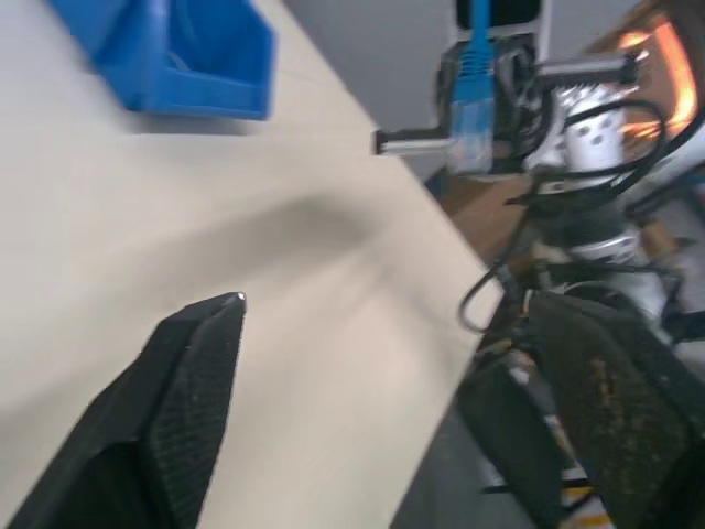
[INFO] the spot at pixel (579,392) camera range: 8 cm
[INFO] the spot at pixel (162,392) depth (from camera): 6 cm
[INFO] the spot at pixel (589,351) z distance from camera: 8 cm
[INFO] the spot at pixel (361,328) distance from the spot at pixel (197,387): 27 cm
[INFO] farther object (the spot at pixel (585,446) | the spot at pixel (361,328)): the spot at pixel (361,328)
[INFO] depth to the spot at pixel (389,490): 26 cm
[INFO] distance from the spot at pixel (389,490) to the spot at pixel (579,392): 22 cm
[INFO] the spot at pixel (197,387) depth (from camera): 7 cm
